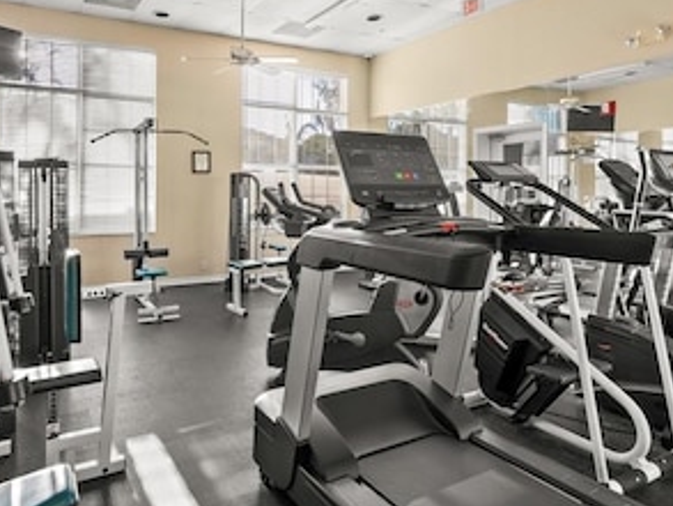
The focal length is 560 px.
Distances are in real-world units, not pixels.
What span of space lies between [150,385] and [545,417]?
2333mm

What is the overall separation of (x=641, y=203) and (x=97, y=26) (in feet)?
20.0

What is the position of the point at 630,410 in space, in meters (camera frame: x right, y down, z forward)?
(1.16, 0.60, 2.40)

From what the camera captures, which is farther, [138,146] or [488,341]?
[138,146]

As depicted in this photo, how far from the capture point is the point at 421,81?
24.3ft

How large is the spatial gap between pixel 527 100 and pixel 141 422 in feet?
16.6

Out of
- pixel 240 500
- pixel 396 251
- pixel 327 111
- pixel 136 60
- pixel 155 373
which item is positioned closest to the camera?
pixel 396 251

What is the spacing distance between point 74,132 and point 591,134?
5743 mm

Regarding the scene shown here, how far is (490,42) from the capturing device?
630 centimetres

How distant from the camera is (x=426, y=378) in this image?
265 cm

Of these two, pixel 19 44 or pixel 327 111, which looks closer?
pixel 19 44

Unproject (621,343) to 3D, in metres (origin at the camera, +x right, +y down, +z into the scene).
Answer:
(1.46, 0.44, 3.08)

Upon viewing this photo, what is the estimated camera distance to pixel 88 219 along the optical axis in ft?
21.6

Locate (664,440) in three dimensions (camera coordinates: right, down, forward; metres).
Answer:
(1.55, 0.86, 2.89)

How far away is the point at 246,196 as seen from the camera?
6400 mm

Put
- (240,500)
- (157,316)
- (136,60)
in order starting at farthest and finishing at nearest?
(136,60) → (157,316) → (240,500)

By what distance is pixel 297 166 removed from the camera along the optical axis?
8.07 m

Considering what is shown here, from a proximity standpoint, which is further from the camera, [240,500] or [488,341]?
[488,341]

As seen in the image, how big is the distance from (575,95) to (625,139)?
0.64 meters

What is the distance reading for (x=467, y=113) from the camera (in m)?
6.78

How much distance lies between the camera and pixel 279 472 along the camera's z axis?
222cm

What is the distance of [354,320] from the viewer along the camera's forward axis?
3.51 m

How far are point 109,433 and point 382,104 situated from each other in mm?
6649
